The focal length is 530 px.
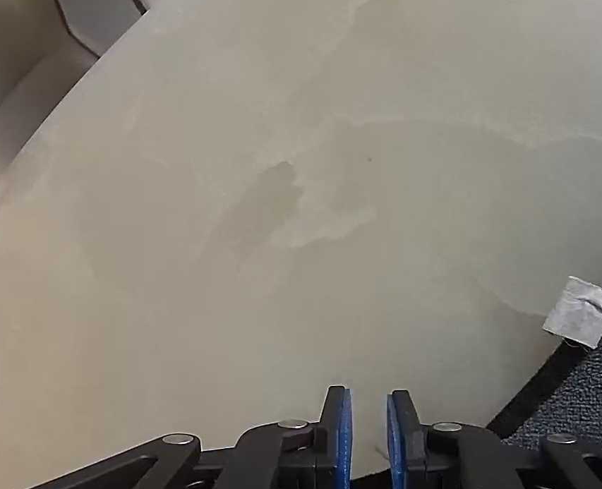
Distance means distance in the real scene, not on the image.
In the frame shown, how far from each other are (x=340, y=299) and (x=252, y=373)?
45mm

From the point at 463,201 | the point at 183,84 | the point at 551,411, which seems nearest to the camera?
the point at 551,411

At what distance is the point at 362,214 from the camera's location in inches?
8.06

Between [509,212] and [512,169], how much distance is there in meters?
0.02

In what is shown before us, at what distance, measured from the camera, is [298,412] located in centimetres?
18.3

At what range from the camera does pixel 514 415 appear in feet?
0.47

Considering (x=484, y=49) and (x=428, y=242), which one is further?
(x=484, y=49)

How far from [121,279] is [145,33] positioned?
0.21m

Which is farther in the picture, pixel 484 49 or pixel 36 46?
pixel 36 46

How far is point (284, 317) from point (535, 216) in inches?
3.95

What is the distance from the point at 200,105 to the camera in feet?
0.95

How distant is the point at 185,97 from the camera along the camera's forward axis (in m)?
0.30

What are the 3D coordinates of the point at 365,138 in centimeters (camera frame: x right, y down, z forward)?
(2.7, -4.5, 22.0)

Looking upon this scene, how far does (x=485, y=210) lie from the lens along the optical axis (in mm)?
179

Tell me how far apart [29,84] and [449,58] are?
2.705 feet

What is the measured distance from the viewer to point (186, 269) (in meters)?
0.24

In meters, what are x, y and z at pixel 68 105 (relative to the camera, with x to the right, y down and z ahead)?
(-0.187, -0.111, 0.382)

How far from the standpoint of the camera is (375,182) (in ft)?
0.68

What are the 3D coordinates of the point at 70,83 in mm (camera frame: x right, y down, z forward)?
(-400, -277, 818)

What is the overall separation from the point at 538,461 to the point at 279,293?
13.7cm

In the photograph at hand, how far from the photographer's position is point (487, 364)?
15.8 cm

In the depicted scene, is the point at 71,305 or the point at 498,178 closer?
the point at 498,178

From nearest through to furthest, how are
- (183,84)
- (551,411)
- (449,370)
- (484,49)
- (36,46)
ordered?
1. (551,411)
2. (449,370)
3. (484,49)
4. (183,84)
5. (36,46)
